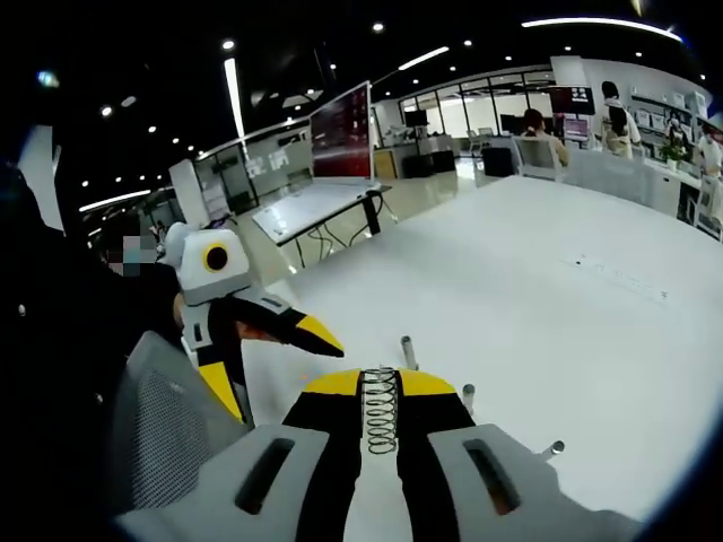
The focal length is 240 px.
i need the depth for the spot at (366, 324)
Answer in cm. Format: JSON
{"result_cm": 37.2}
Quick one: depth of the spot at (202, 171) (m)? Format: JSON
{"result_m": 4.397}
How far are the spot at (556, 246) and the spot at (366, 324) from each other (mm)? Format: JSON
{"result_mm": 425}
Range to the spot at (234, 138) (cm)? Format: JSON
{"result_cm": 452.4}
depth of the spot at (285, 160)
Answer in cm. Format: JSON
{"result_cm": 514.1}
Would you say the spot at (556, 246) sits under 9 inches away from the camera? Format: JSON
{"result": false}
